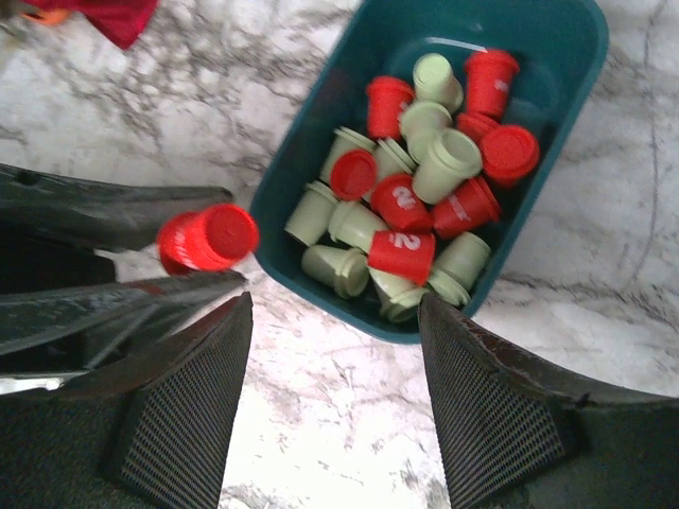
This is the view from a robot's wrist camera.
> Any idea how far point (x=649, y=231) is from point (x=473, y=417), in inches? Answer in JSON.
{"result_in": 9.8}
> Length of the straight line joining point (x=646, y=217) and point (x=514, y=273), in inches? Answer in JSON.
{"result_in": 3.5}
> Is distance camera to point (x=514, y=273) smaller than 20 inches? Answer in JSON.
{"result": true}
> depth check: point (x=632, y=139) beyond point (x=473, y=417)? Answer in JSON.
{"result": true}
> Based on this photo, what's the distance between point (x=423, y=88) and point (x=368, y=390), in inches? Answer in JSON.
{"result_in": 8.5}
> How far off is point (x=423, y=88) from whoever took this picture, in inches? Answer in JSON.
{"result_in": 11.4}
